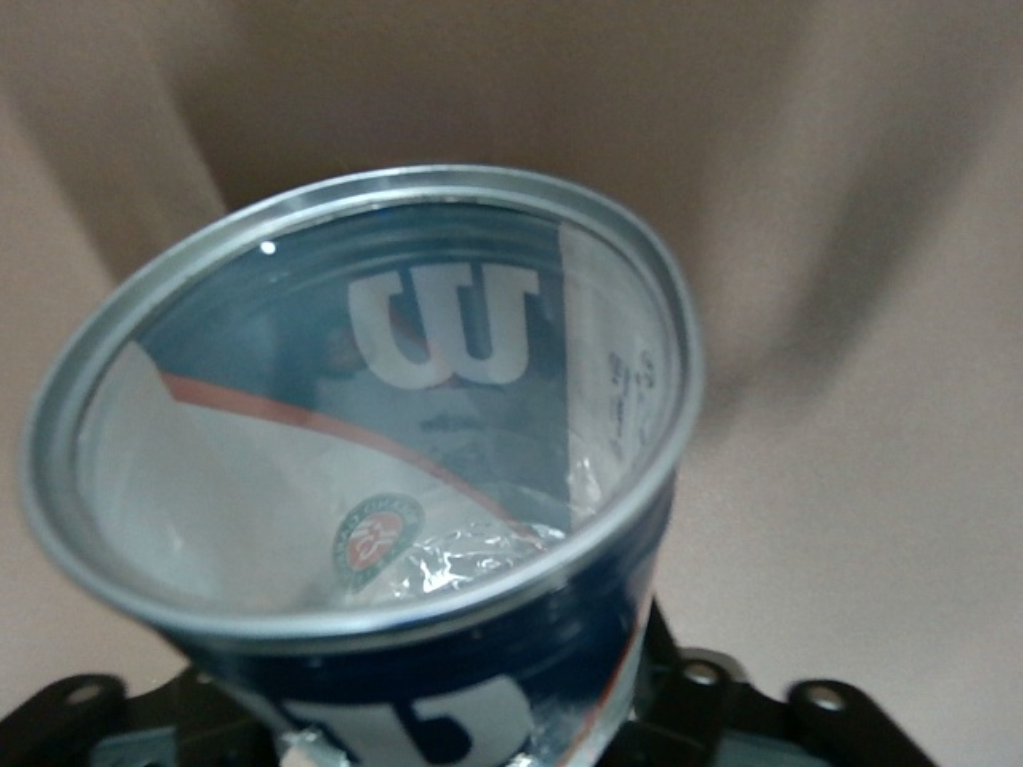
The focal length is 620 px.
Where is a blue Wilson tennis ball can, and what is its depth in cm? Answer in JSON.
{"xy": [360, 443], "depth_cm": 13.3}
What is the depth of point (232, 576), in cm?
11.3
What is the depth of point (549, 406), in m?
0.134
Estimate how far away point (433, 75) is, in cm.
8.7
